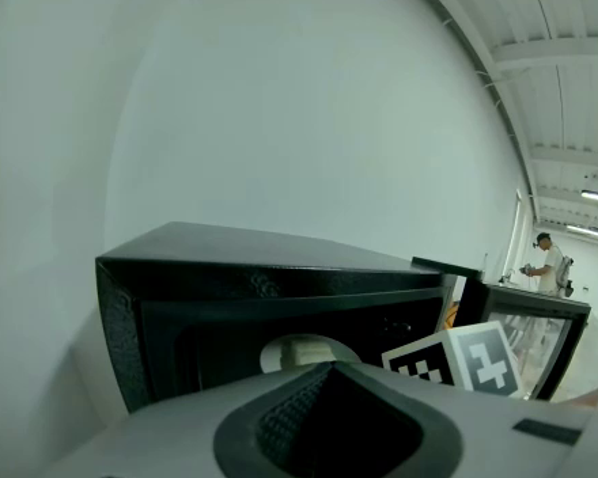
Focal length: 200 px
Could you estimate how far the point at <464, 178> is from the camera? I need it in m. 1.109 meters
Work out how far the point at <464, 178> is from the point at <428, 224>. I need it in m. 0.543 meters
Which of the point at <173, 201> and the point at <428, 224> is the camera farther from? the point at <428, 224>
